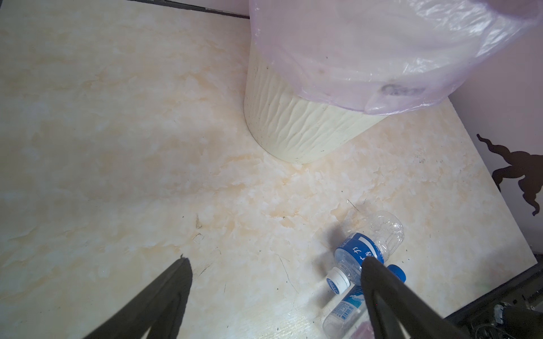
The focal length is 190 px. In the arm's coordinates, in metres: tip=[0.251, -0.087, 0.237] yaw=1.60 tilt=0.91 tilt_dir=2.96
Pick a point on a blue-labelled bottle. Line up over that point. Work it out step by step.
Blue-labelled bottle: pixel (366, 241)
Going straight down, the gripper lands at: (235, 257)
Error right in the picture ≈ 0.205 m
Error up in the picture ≈ 0.019 m
Picture right, in the arm's axes = (cos(yaw), sin(yaw)) = (cos(1.60), sin(1.60)) = (-0.029, 1.000)
Picture up, in the arm's axes = (-sin(yaw), cos(yaw)) = (-1.000, -0.029)
Move = error right × picture right + error up × picture up = 0.205 × (-0.029, 1.000) + 0.019 × (-1.000, -0.029) = (-0.025, 0.204) m
New position = tip + move = (0.251, -0.087) + (-0.025, 0.204) = (0.226, 0.117) m
Length of the move = √((-0.025)² + 0.204²) = 0.206 m
Lined up already (within 0.02 m)? 0.206 ≥ 0.02, so no
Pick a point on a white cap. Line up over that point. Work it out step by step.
White cap: pixel (338, 281)
Going straight down, the gripper lands at: (235, 257)
Error right in the picture ≈ 0.151 m
Error up in the picture ≈ -0.032 m
Picture right, in the arm's axes = (cos(yaw), sin(yaw)) = (cos(1.60), sin(1.60)) = (-0.029, 1.000)
Picture up, in the arm's axes = (-sin(yaw), cos(yaw)) = (-1.000, -0.029)
Move = error right × picture right + error up × picture up = 0.151 × (-0.029, 1.000) + (-0.032) × (-1.000, -0.029) = (0.028, 0.152) m
New position = tip + move = (0.251, -0.087) + (0.028, 0.152) = (0.279, 0.065) m
Length of the move = √(0.028² + 0.152²) = 0.155 m
Lined up already (within 0.02 m)? 0.155 ≥ 0.02, so no
